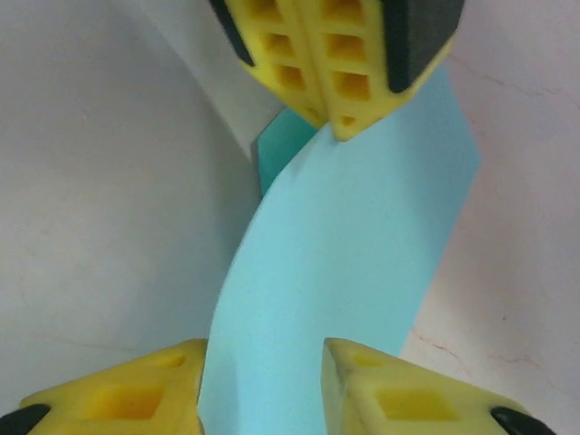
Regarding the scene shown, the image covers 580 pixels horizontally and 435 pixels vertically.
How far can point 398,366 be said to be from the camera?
0.08 metres

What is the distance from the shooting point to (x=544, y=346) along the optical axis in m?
0.23

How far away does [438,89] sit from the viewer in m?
0.23

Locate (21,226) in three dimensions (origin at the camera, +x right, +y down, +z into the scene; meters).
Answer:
(-0.074, 0.002, 0.115)

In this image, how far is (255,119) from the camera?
0.17m

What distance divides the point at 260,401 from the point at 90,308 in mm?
55

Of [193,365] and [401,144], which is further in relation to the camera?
[401,144]

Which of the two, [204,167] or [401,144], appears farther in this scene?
[401,144]

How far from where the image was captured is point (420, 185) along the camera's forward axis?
0.20m

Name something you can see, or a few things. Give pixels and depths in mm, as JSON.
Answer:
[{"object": "sheet", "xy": [354, 240], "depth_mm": 161}]

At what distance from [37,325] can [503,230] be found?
220mm

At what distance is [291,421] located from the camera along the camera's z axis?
0.13m

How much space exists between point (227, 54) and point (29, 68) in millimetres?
72

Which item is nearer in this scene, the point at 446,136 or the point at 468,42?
the point at 446,136

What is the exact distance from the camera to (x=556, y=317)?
0.788 ft

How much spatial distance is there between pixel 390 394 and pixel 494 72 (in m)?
0.27

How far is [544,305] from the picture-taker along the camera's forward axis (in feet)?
0.78

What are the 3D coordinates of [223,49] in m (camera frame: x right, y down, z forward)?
(-0.026, -0.067, 0.169)
